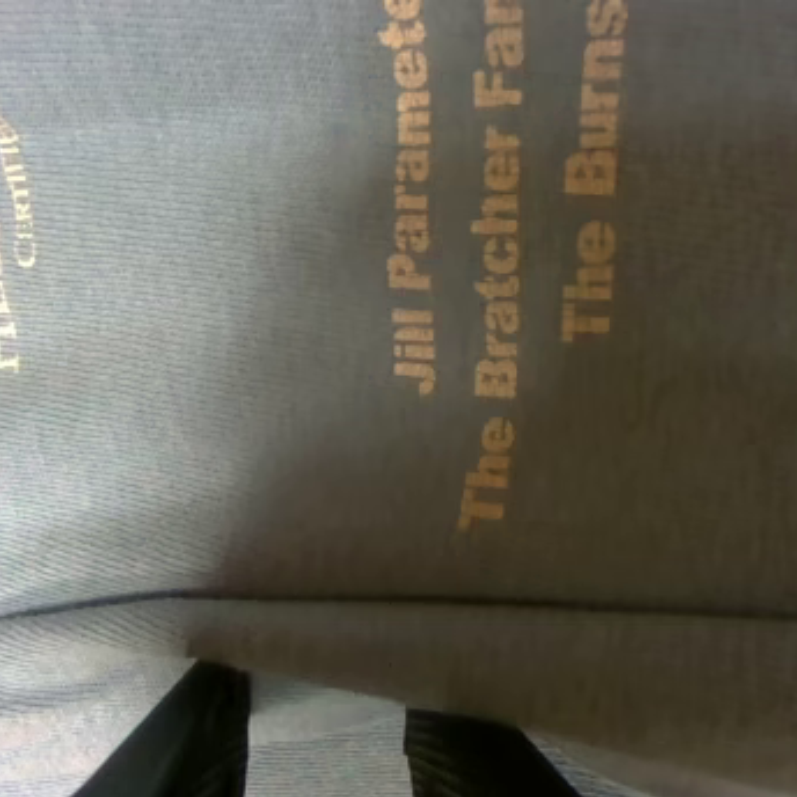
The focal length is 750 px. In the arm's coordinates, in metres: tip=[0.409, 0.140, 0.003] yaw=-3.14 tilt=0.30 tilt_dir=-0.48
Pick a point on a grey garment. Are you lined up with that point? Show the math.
Grey garment: pixel (756, 594)
Where the gripper would land: (323, 690)
Error right in the image: about 0.047 m
Error up in the image: about 0.019 m
Image right, in the arm's axes = (cos(yaw), sin(yaw)) = (cos(-3.14), sin(-3.14)) = (-1.000, -0.002)
Image up, in the arm's axes = (-sin(yaw), cos(yaw)) = (0.002, -1.000)
Move = error right * image right + error up * image up = 0.047 * (-1.000, -0.002) + 0.019 * (0.002, -1.000) = (-0.047, -0.019) m
New position = tip + move = (0.409, 0.140) + (-0.047, -0.019) = (0.362, 0.121) m
Length of the move = sqrt((-0.047)^2 + (-0.019)^2) = 0.051 m
Lined up (within 0.02 m)? 0.051 >= 0.02, so no
